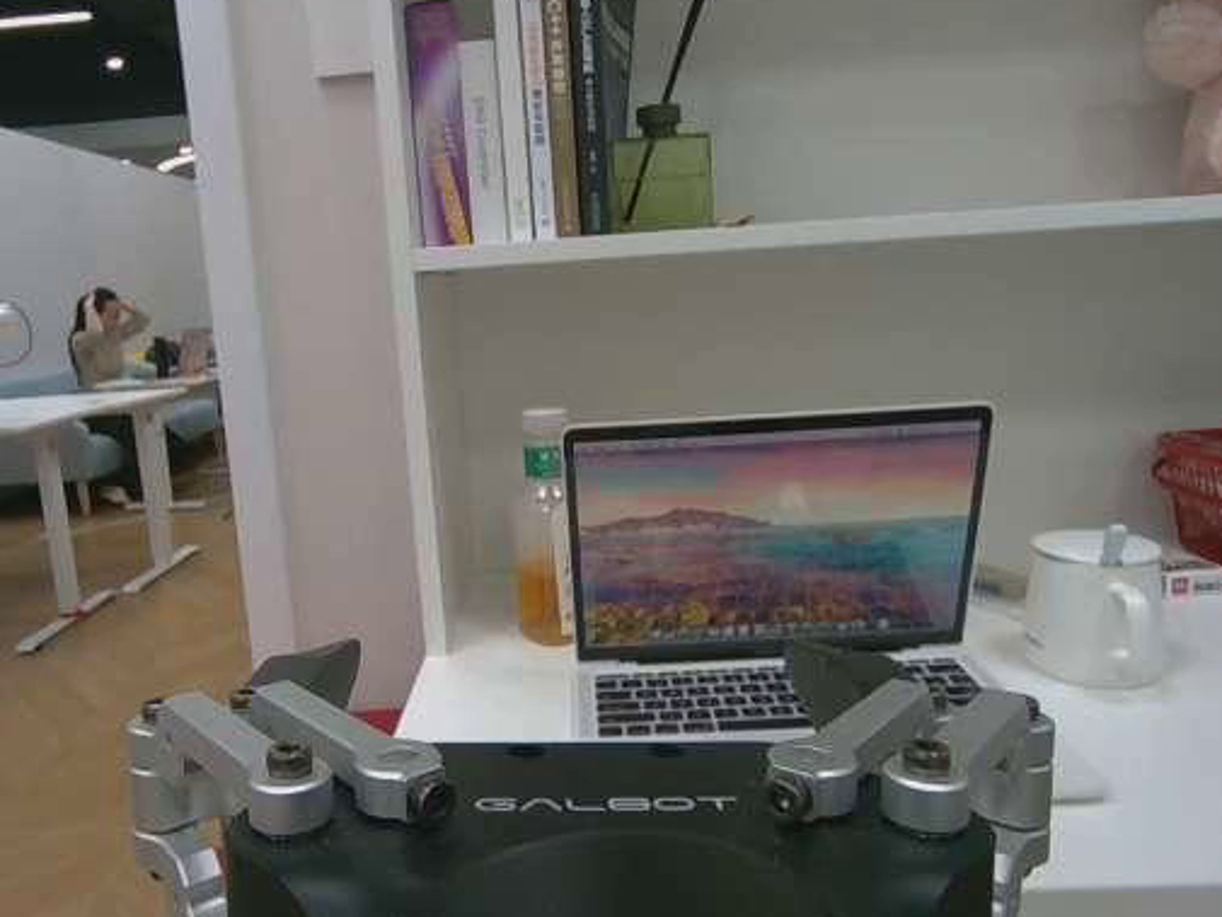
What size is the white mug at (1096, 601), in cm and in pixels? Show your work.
True size: about 11.6 cm
Edge pixels: (1096, 531), (1096, 688)
Size in pixels = 688 - 531 = 157 px
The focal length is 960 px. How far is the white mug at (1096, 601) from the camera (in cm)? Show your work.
Distance from the camera = focal length * true size / size in pixels = 960 * 11.6 / 157 = 70.9 cm
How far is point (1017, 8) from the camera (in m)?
0.925
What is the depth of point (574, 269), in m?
0.985
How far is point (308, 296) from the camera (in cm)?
101.0
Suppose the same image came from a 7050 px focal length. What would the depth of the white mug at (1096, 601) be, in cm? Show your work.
Distance from the camera = focal length * true size / size in pixels = 7050 * 11.6 / 157 = 520.9 cm
